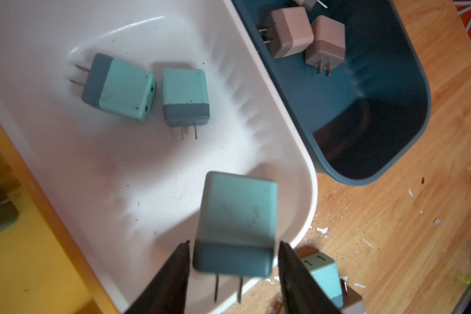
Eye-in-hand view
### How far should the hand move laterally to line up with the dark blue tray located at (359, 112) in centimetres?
From here, 17.6 centimeters to the right.

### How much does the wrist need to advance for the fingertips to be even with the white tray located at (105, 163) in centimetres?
Approximately 7.8 centimeters.

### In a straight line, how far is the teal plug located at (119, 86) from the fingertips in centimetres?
Around 14.7 centimeters, I'd say.

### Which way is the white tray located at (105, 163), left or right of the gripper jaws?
Easy: left.

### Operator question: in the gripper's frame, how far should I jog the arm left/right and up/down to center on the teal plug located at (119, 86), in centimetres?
Move 9.4 centimeters to the left and 6.6 centimeters up.

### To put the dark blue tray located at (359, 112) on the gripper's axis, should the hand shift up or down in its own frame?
Shift up.

